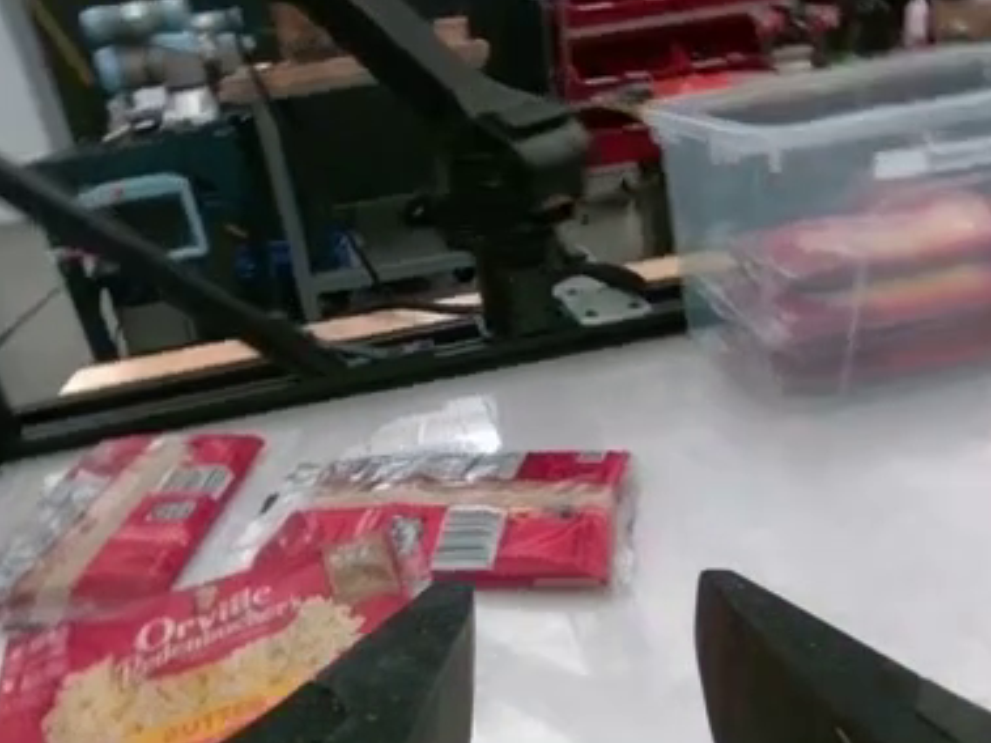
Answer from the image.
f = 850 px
<question>To get the red bag seen at <111, 537> over to the bin seen at <919, 192>, would it have to go right or left in the image?</question>
<answer>Right.</answer>
<question>After the gripper moves 400 millimetres in its pointing direction, are the fingertips beyond the point level with the red bag seen at <111, 537>? Reply YES or NO.</question>
<answer>YES.</answer>
<question>The red bag seen at <111, 537> doesn't move. Which direction in the frame, up or down, does the bin seen at <919, 192> have to travel to reach it?</question>
<answer>Down.</answer>
